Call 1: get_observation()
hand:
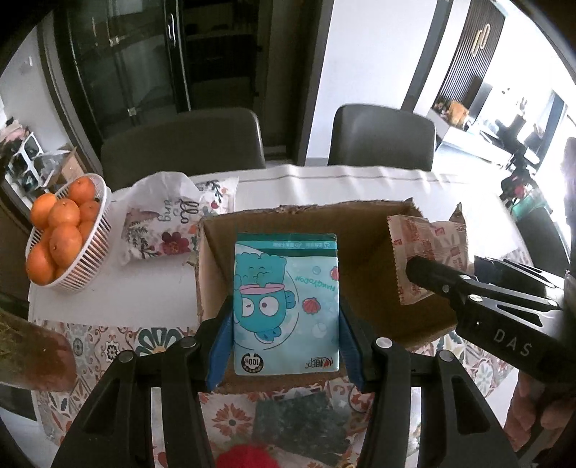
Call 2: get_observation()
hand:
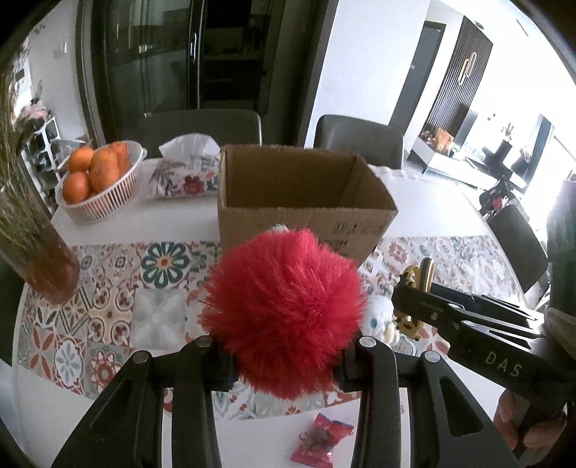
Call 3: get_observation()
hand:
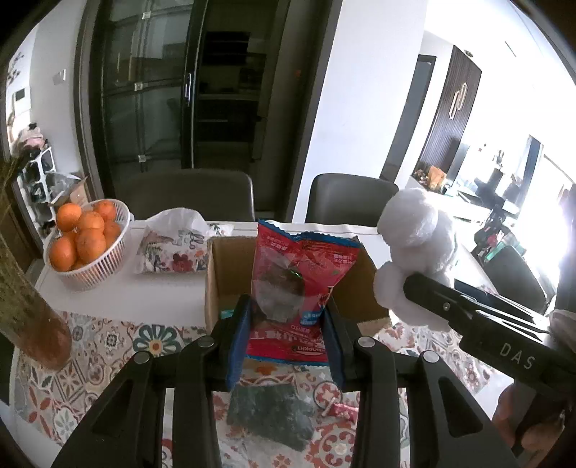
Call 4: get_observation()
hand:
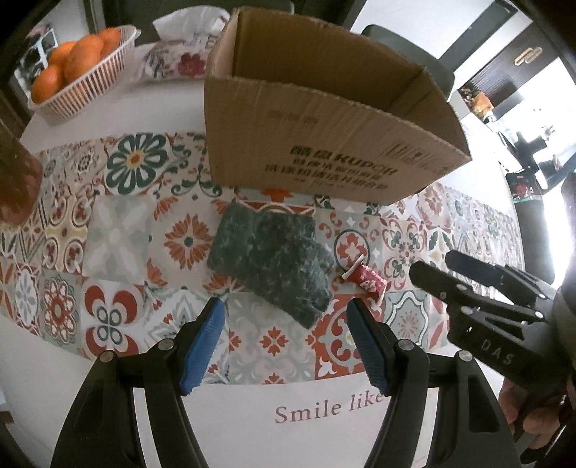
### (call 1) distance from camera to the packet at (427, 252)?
Approx. 0.128 m

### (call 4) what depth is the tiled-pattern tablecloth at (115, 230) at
Approx. 0.196 m

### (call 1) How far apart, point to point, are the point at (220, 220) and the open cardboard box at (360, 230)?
Approx. 0.152 m

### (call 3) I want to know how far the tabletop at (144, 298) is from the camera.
Approx. 0.356 m

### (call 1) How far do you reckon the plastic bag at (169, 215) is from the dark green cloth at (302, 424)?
Approx. 0.335 m

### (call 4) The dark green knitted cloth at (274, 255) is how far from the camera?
Approx. 0.201 m

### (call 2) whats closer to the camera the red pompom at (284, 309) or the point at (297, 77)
The red pompom at (284, 309)

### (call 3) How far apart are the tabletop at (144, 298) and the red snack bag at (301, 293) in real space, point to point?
Approx. 0.386 m

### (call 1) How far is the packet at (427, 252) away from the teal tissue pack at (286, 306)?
Approx. 0.104 m

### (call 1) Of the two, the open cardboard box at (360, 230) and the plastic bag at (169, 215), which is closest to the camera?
The open cardboard box

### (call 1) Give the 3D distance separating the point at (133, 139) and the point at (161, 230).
Approx. 0.238 m

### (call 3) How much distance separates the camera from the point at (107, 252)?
Approx. 0.327 m

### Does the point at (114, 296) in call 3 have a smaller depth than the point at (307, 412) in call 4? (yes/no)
No

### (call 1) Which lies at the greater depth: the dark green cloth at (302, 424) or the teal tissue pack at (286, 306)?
The dark green cloth

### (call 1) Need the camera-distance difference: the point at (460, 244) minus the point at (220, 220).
Approx. -0.072 m

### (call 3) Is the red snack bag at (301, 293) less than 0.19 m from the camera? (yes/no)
Yes

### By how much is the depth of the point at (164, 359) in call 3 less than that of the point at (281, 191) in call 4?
0.180 m

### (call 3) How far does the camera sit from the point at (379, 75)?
Approx. 0.968 m

